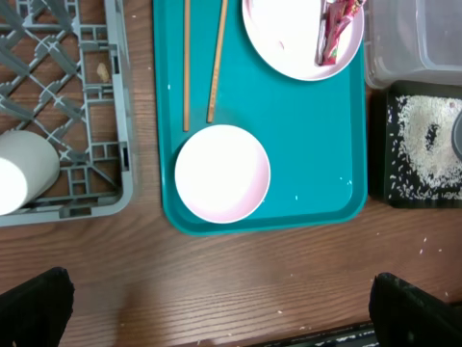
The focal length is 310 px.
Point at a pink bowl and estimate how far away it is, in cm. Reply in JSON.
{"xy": [222, 172], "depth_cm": 41.2}
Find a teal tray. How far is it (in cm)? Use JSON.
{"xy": [303, 117], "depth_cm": 45.6}
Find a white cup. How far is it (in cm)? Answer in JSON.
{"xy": [11, 172], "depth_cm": 27.2}
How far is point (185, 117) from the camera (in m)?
0.412
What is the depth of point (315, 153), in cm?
46.2
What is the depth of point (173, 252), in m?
0.421
